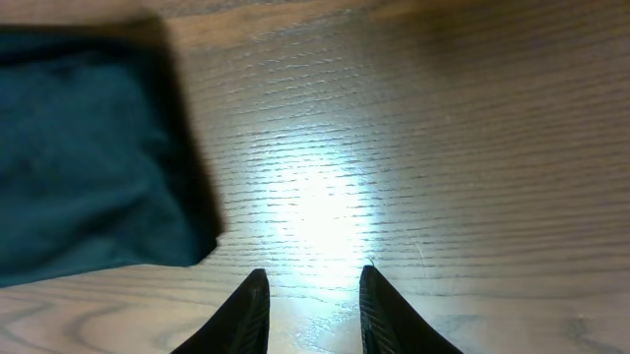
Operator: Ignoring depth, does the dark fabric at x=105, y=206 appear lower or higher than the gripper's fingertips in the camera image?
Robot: In the camera image, the dark fabric at x=105, y=206 appears higher than the gripper's fingertips.
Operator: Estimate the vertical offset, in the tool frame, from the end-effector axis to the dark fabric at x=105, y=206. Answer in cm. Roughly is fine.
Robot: It's 4 cm down.
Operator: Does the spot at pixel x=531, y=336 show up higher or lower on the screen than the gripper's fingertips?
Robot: The spot at pixel x=531, y=336 is lower in the image.
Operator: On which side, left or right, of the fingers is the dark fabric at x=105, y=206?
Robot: It's left for the dark fabric at x=105, y=206.
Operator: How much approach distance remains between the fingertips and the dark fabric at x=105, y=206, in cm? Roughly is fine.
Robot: Still 12 cm.
